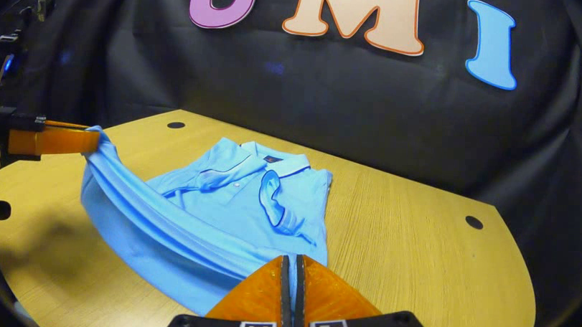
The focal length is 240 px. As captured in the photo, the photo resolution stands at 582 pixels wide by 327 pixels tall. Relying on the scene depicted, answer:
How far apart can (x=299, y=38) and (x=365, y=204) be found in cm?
47.8

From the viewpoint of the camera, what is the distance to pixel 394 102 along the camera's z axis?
508mm

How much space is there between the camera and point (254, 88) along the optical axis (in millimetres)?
618

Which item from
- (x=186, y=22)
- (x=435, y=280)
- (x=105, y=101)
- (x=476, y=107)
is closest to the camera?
(x=435, y=280)

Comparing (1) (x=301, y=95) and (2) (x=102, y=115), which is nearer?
(1) (x=301, y=95)

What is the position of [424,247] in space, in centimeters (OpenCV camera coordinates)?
(21.6, 15.6, 30.5)

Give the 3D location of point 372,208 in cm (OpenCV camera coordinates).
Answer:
(15.1, 9.5, 40.0)

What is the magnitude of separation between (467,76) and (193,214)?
2.214 ft

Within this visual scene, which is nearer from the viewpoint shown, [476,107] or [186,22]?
[476,107]

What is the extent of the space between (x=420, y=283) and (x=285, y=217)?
224mm

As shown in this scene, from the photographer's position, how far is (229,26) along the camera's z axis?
0.53 metres

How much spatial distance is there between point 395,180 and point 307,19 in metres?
0.52

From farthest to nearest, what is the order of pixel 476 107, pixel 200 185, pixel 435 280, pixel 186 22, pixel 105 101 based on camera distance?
pixel 105 101 → pixel 186 22 → pixel 476 107 → pixel 200 185 → pixel 435 280

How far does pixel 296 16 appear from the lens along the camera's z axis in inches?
18.94

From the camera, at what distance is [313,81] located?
55.6 cm

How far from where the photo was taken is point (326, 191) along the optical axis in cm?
42.4

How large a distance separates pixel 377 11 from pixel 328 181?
48.5 centimetres

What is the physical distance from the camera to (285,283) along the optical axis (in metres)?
0.10

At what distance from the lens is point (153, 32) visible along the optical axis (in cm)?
57.6

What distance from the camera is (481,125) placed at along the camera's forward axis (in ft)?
1.43

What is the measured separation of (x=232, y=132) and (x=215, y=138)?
0.241 feet

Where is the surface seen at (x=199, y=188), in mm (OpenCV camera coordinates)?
(-155, 49, 366)

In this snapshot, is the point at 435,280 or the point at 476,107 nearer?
the point at 435,280
